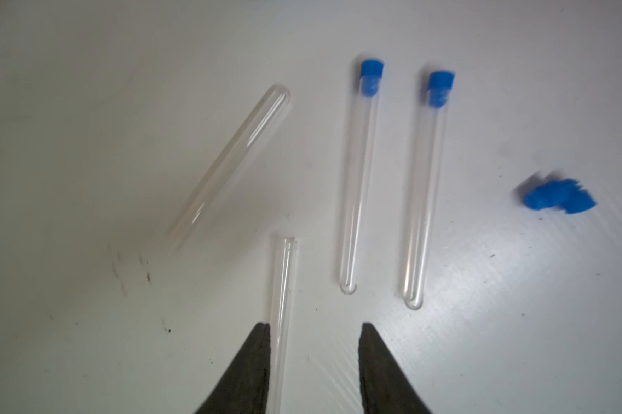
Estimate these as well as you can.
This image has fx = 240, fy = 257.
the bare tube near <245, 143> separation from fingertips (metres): 0.143
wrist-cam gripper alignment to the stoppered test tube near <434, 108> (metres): right: 0.090, up: 0.066
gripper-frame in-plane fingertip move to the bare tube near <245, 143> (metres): left: 0.054, up: 0.041
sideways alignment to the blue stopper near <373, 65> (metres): right: 0.043
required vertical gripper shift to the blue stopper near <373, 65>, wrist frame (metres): up: 0.093
